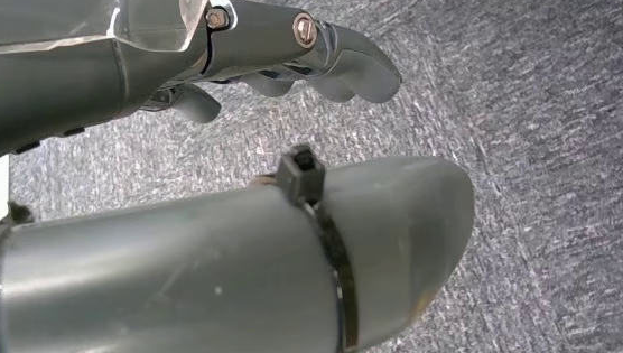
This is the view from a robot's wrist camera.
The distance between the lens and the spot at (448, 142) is 26.0 in.
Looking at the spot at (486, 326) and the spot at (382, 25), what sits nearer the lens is the spot at (486, 326).
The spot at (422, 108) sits 27.2 in from the camera.
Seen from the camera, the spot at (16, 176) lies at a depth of 46.2 in.
